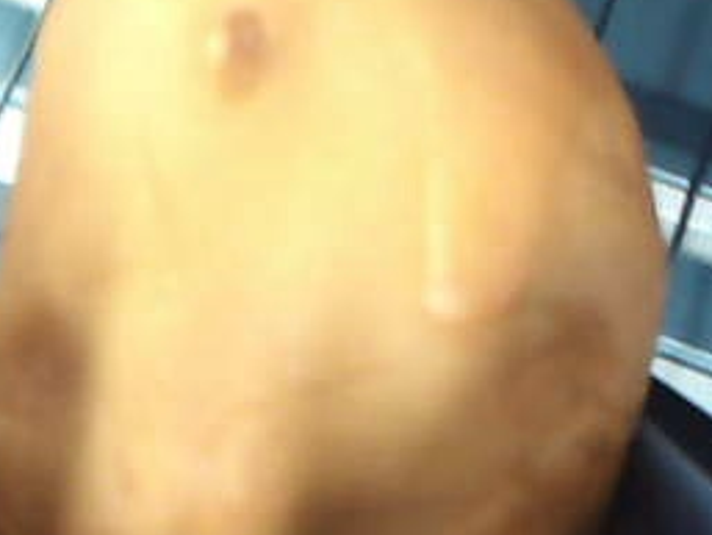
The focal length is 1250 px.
How far is the surface at (375, 453) from me, looking through this camera? No need to be exact. Write numbers in words. Nine centimetres.
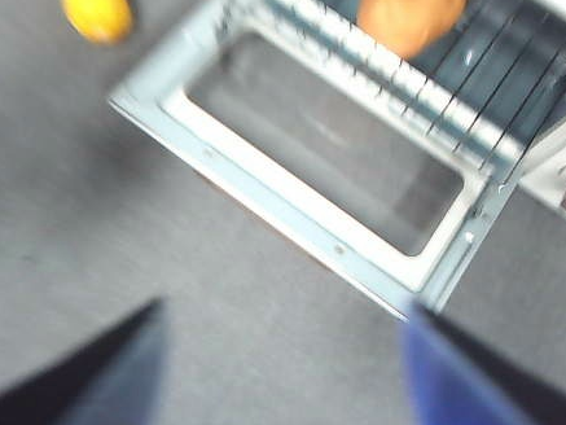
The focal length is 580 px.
How far is the surface at (481, 272) from me, looking through this camera? No need to be exact. Write numbers in words. Forty-nine centimetres.
